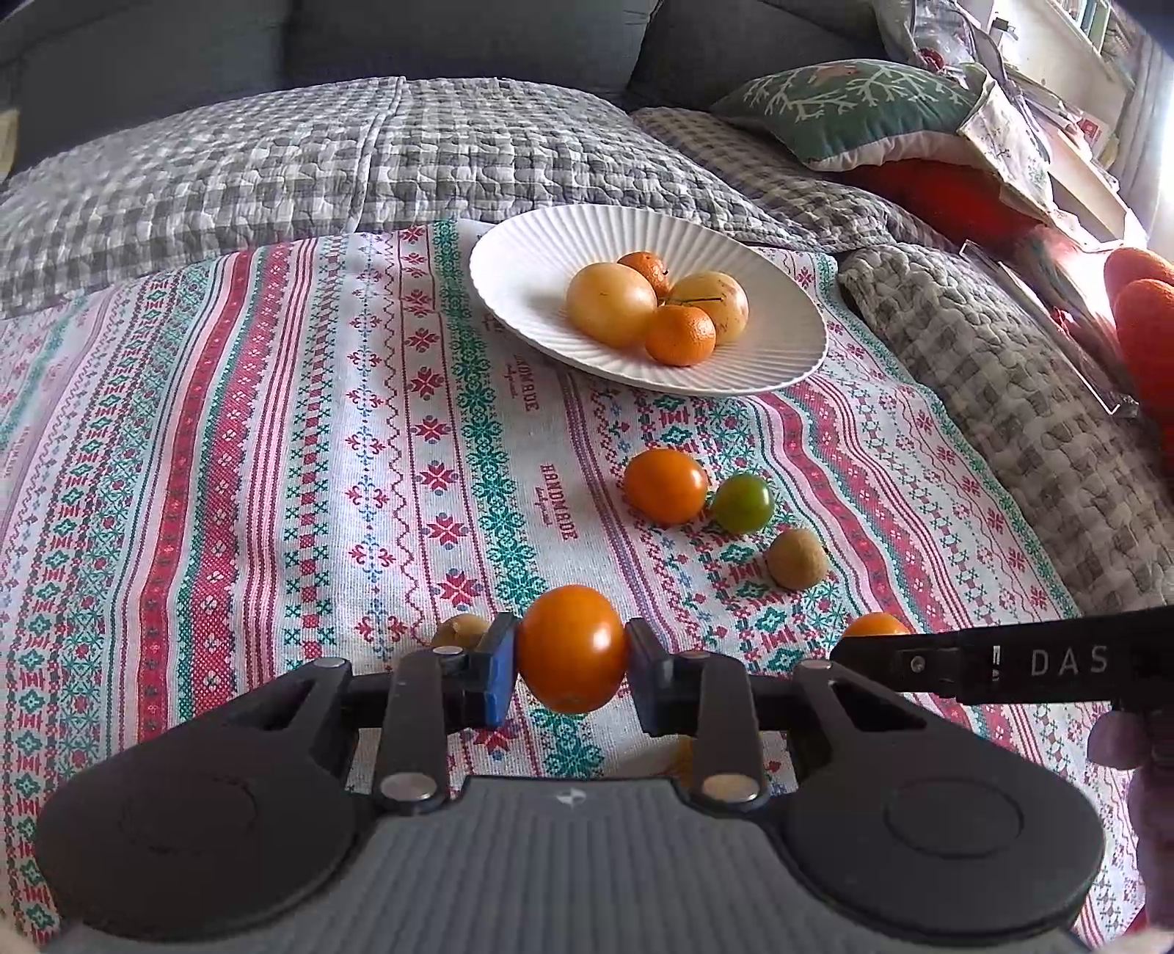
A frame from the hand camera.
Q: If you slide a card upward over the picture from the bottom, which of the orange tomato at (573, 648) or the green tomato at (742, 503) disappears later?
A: the green tomato
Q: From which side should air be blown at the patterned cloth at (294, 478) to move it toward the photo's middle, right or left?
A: left
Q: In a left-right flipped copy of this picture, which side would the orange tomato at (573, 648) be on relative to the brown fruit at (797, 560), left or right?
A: right
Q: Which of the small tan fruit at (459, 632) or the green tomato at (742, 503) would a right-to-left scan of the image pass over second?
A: the small tan fruit
